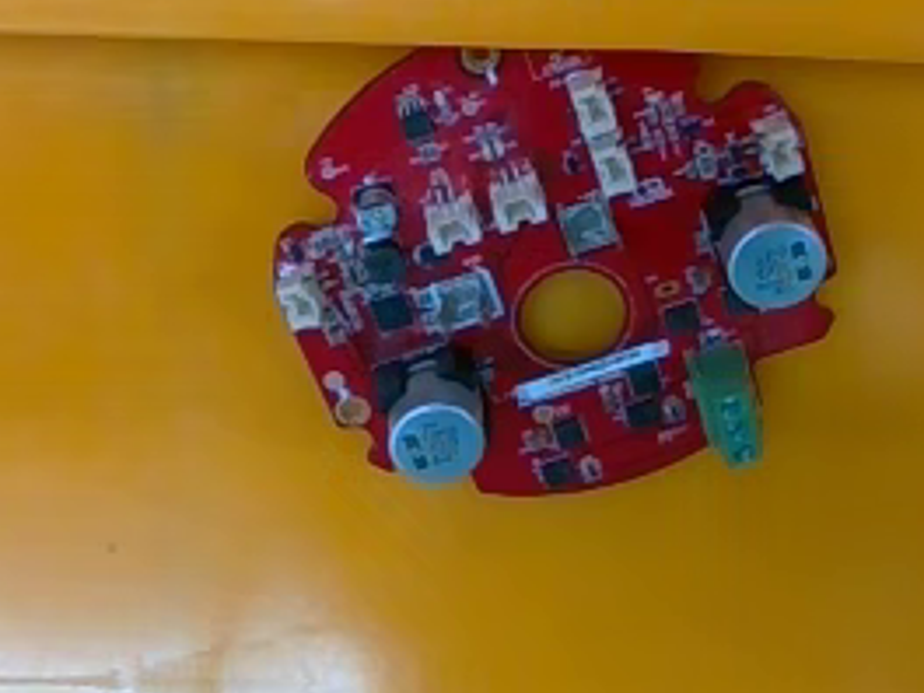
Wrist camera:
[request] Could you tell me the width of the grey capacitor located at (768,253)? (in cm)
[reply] 1.8
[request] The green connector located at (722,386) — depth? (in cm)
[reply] 23.9
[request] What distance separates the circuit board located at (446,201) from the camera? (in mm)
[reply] 224
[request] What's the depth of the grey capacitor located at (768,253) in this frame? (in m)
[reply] 0.220
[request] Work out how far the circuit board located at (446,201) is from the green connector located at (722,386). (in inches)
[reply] 2.3
